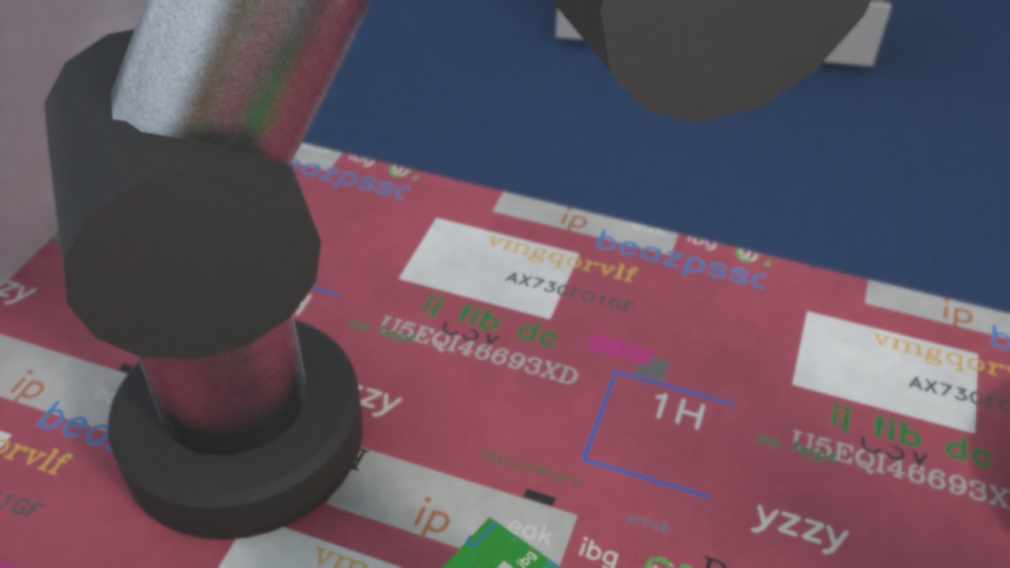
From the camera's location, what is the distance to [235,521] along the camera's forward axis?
18.26 inches

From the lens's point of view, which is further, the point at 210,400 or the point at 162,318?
the point at 210,400

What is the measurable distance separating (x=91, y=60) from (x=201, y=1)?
3.50 inches

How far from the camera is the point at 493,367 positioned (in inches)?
21.88

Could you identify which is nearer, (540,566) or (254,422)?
(540,566)

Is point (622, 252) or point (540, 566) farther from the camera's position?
point (622, 252)

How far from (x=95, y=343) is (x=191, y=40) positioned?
28.1cm

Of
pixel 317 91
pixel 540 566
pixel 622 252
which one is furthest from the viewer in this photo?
pixel 622 252

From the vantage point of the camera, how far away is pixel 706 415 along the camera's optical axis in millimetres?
534

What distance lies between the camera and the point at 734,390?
54.7 cm

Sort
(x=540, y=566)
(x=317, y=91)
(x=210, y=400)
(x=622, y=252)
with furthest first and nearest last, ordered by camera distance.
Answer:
(x=622, y=252) > (x=210, y=400) > (x=540, y=566) > (x=317, y=91)

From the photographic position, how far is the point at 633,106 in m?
1.801

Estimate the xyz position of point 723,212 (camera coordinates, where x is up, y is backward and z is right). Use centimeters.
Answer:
(11.2, -160.0, 34.4)

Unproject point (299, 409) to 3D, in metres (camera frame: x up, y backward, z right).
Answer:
(-0.060, -0.487, -0.098)

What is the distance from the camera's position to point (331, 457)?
475 millimetres

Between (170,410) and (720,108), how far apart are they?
0.283 m

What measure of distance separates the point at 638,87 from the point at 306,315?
340 mm

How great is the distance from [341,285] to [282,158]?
0.227 metres

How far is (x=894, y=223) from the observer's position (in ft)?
5.208

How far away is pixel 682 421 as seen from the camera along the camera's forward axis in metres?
0.531

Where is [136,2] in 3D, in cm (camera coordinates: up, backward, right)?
(17.8, -64.6, -23.3)

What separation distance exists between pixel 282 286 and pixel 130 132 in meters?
0.078

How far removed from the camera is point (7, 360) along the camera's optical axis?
0.554m
